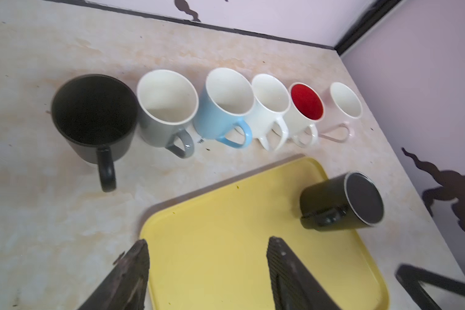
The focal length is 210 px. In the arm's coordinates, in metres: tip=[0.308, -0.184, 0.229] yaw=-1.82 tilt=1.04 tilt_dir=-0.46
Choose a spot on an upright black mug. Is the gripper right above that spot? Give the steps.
Upright black mug: pixel (94, 113)
Spot straight below the gripper: (151, 261)
Offset right in the image ≈ -0.105 m
Offset up in the image ≈ 0.167 m
Image right, in the arm's axes = (cos(yaw), sin(yaw)) = (cos(-1.82), sin(-1.82)) = (-0.247, -0.969)
Image up, in the arm's axes = (-sin(yaw), cos(yaw)) = (0.969, -0.247)
Move = offset right * image right + offset up * image up = -0.105 * (-0.247, -0.969) + 0.167 * (0.969, -0.247) = (0.188, 0.060) m
New position = tip + move = (0.308, -0.184) + (0.188, 0.060) = (0.496, -0.124) m
Length of the move = sqrt(0.188^2 + 0.060^2) = 0.197 m
Lined up (within 0.02 m)? 0.197 >= 0.02, so no
